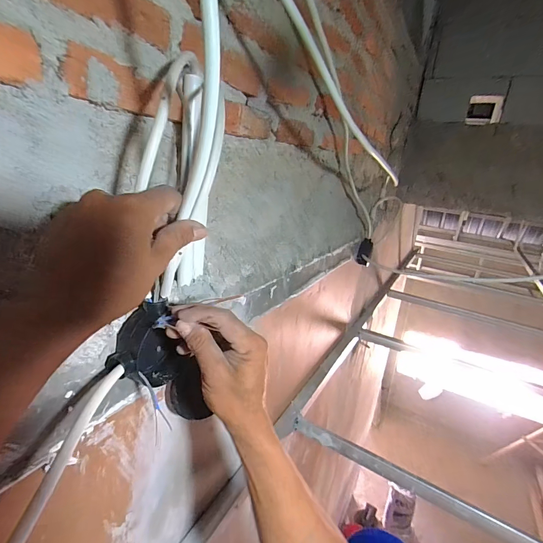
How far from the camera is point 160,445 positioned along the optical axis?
1.418ft

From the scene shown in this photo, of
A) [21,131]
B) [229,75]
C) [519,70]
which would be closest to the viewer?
[21,131]

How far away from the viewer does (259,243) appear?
58.0 centimetres

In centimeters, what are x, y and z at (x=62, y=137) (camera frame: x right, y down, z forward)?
(-17.8, -11.4, 28.2)

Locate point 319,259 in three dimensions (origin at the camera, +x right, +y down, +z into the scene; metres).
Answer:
(0.116, -0.030, 0.794)

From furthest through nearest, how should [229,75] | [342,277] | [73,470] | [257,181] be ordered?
[342,277] > [257,181] > [229,75] > [73,470]

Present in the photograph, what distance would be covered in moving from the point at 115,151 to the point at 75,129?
0.155 ft

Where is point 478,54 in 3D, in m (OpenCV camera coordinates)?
(0.785, -0.825, 1.260)

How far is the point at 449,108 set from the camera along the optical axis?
4.553 feet

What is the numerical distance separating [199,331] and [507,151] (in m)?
1.49

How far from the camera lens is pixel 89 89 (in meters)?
0.28

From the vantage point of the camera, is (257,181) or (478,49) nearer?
(257,181)

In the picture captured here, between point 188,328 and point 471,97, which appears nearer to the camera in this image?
point 188,328

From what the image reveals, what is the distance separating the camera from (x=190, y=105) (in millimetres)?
363

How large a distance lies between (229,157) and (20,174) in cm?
27.8

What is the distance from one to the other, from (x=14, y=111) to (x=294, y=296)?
54.9 centimetres

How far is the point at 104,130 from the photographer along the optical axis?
317 millimetres

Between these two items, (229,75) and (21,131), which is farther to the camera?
(229,75)

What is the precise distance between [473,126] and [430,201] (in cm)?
33.1

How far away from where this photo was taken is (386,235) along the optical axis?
143.7 cm

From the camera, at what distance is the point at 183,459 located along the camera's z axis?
49.1cm

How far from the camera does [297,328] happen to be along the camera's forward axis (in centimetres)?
77.9

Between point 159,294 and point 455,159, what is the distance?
1500mm
